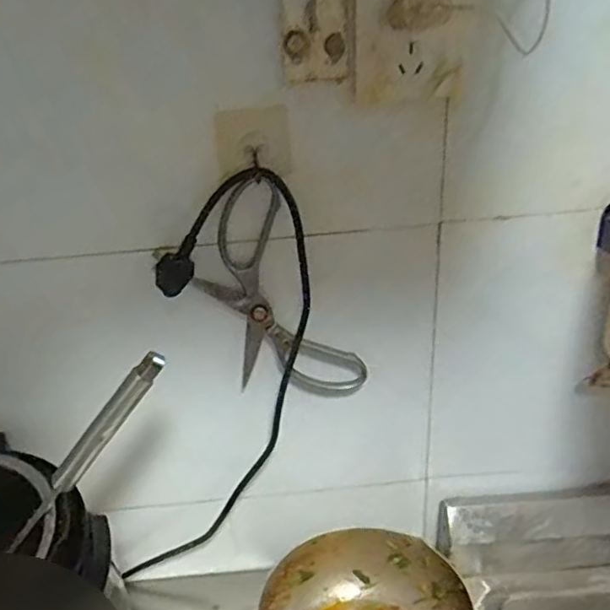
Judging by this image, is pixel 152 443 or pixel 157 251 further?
pixel 152 443

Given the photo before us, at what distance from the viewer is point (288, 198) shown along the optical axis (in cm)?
51.0

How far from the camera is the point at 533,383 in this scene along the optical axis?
62.5 cm

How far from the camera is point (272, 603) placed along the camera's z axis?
0.63m

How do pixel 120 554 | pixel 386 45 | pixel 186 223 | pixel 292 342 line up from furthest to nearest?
pixel 120 554
pixel 292 342
pixel 186 223
pixel 386 45

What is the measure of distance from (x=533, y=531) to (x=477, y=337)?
24.4cm

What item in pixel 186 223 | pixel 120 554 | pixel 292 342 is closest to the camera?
pixel 186 223

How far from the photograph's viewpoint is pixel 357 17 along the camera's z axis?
460 millimetres

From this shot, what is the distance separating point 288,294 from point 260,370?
0.285 feet

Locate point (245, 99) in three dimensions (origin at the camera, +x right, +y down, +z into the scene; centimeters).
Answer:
(-4.7, -16.2, 48.9)

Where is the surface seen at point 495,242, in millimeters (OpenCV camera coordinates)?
(164, -54, 546)

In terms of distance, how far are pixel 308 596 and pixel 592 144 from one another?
0.56 metres

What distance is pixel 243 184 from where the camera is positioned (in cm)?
51.2

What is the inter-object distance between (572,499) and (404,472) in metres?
0.19

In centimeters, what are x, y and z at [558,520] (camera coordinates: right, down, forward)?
(27.2, 23.2, 68.4)

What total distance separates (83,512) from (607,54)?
573mm

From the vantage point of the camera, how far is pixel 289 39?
1.526 feet

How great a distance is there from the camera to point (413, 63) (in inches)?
18.78

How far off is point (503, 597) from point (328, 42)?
58.1 cm

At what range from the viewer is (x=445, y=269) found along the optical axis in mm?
568

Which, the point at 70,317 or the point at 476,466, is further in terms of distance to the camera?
the point at 476,466

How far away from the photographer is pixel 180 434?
62.5cm

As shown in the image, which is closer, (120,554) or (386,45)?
(386,45)
